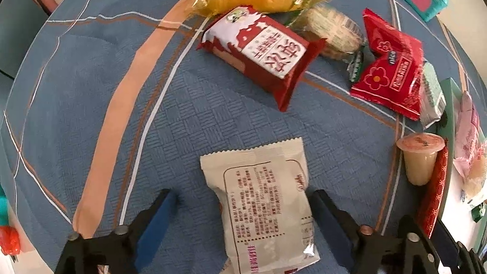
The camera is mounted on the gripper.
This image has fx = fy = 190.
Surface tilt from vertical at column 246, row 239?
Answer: 81 deg
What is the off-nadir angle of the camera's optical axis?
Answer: 11 deg
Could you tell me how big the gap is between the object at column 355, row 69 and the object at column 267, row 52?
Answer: 29 millimeters
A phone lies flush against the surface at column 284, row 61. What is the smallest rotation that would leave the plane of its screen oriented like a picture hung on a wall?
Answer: 86 deg
